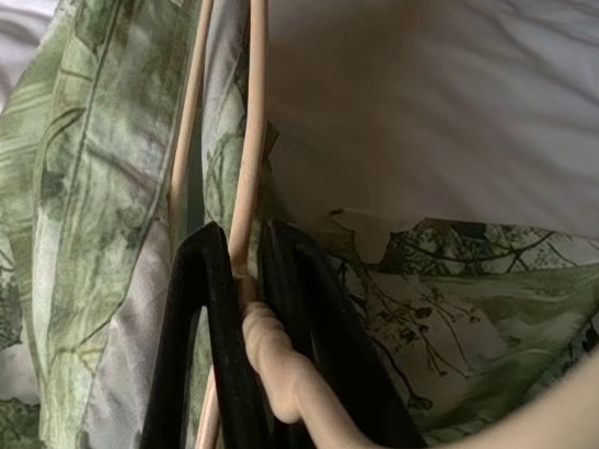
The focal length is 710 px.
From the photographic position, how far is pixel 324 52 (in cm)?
47.8

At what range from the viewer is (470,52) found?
486mm

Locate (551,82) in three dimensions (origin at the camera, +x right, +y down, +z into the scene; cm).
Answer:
(15.2, -8.6, 47.5)

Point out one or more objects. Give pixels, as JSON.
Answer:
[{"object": "hanger", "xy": [250, 150]}]

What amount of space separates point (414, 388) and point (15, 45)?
33.2 centimetres

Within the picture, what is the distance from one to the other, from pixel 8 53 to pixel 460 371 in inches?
13.36

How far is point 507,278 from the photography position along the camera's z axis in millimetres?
366

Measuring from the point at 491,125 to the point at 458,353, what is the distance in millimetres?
166

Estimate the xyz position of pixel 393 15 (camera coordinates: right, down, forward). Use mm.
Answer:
(59, -138, 502)

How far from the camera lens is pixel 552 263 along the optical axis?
36.8 centimetres

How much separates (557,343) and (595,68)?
8.66 inches

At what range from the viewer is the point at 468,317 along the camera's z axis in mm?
349

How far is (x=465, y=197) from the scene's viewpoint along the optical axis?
416mm

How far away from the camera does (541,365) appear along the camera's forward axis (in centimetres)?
33.5

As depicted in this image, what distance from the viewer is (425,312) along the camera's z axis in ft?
1.15
